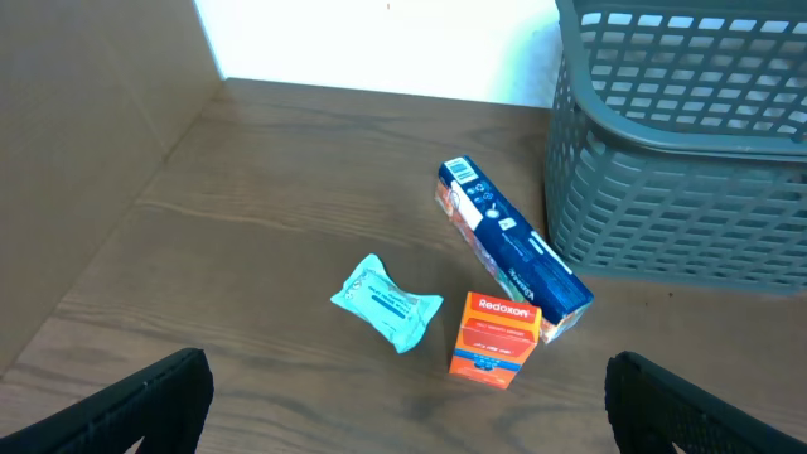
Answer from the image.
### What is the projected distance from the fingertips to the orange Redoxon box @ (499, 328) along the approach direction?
Approx. 21.6 cm.

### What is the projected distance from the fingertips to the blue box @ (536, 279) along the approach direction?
Approx. 32.7 cm.

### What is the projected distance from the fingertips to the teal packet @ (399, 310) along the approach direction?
Approx. 32.3 cm.

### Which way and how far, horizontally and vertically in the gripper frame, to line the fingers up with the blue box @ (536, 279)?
Aligning the claw with the blue box @ (536, 279) in the gripper's own frame takes 15.0 cm to the right and 19.0 cm down.

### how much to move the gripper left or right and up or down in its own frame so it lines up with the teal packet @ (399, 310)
To center the teal packet @ (399, 310) on the tool axis, the gripper moves 0.9 cm to the left and 23.2 cm down.

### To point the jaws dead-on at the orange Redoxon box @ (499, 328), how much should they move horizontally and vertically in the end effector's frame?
Move the gripper 8.3 cm to the right and 16.8 cm down.

